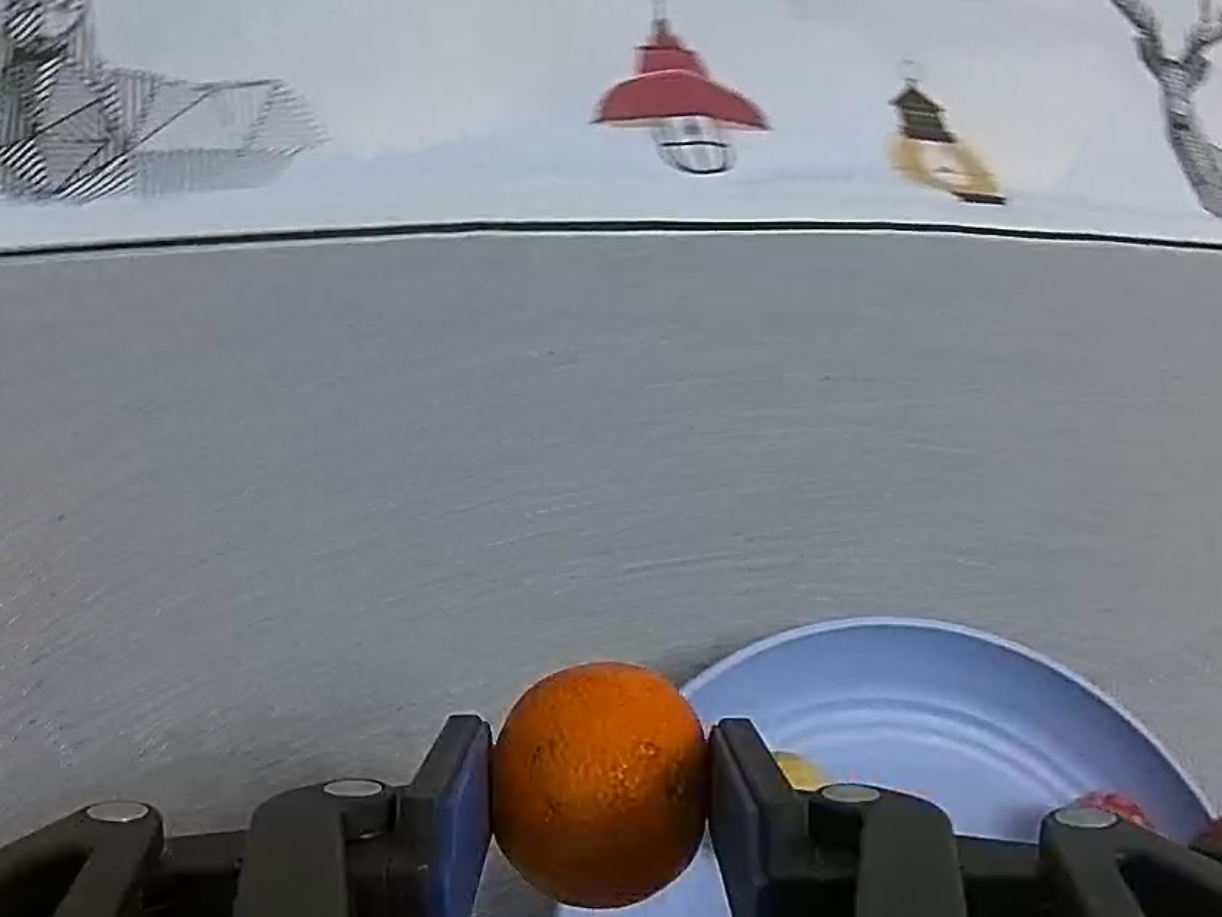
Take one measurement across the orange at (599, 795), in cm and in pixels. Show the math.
Physical size ≈ 3.3 cm
Edges: (599, 663), (599, 907)
Size in the image = 907 - 663 = 244 px
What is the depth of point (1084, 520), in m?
0.36
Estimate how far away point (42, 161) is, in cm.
32.5
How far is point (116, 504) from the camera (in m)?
0.26
